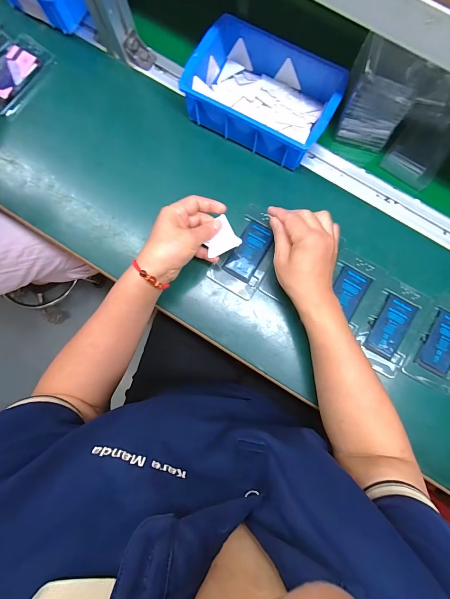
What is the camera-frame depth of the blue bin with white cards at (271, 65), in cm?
43.6
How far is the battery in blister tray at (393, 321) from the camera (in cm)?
42.2
